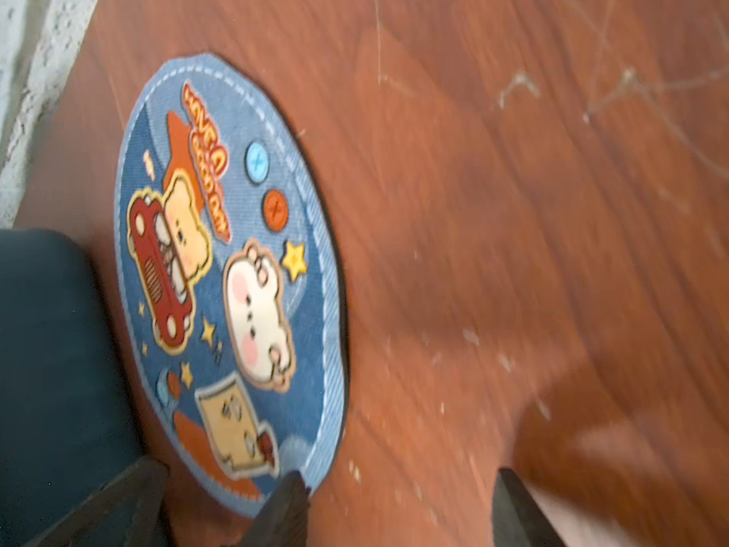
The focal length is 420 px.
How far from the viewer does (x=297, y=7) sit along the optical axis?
12.1cm

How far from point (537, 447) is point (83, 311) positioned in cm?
26.6

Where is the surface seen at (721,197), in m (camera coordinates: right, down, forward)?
(0.057, -0.011, 0.061)

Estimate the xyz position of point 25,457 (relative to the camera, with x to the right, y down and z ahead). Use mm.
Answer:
(-162, 82, 221)

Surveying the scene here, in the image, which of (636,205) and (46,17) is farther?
(46,17)

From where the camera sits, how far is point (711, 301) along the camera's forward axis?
64 millimetres

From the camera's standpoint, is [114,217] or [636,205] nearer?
[636,205]

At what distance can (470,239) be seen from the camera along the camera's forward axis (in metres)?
0.094

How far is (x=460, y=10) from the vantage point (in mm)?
87

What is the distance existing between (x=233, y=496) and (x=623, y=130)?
199mm

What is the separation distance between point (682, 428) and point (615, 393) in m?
0.011

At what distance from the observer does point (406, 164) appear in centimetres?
10.3

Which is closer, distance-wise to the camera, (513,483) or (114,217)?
(513,483)

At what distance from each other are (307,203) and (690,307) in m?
0.099

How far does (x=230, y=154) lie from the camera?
0.504 feet

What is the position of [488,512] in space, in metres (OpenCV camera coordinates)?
(0.031, 0.055, 0.102)

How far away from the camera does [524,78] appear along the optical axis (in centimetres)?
7.9

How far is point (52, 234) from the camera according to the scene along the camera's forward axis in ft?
0.911

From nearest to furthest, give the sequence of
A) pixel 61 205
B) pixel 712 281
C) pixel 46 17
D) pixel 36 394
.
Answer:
pixel 712 281 → pixel 36 394 → pixel 46 17 → pixel 61 205

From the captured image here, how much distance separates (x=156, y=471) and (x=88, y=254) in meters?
0.134

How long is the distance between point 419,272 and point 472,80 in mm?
44

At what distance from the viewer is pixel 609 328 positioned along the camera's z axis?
0.076m

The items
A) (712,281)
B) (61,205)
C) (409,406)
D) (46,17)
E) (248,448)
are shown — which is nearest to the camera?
(712,281)
